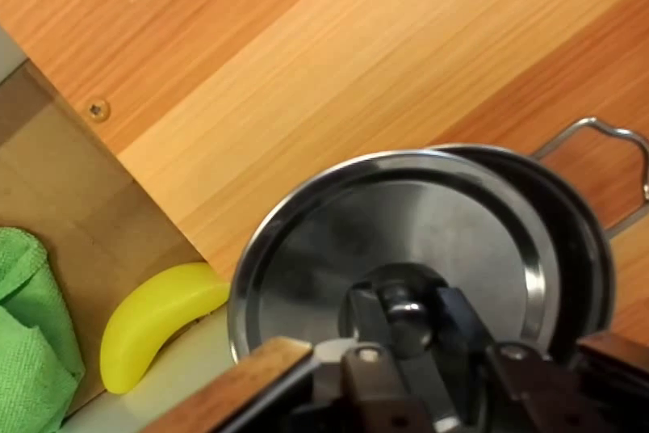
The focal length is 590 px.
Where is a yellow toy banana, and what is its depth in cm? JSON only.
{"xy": [152, 321], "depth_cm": 29.5}
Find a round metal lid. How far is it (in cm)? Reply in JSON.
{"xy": [314, 258], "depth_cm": 17.7}
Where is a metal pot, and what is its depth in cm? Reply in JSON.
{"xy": [596, 258], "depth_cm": 16.9}
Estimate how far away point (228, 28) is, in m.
0.183
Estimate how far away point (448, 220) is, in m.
0.173
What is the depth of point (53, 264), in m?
0.305
